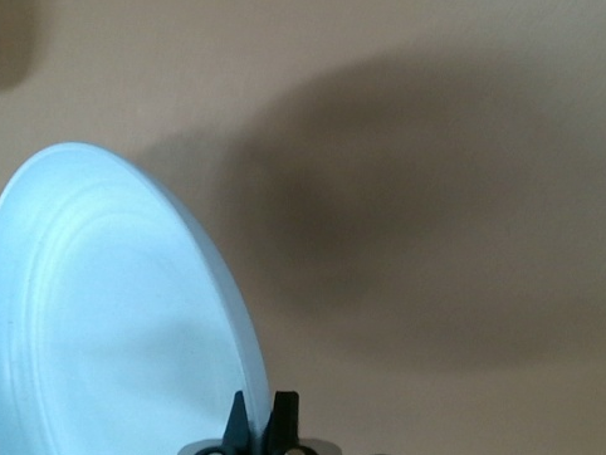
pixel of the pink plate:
pink plate not found
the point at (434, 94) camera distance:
261 mm
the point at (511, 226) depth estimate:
273 mm
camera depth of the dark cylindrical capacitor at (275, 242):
no dark cylindrical capacitor in this image
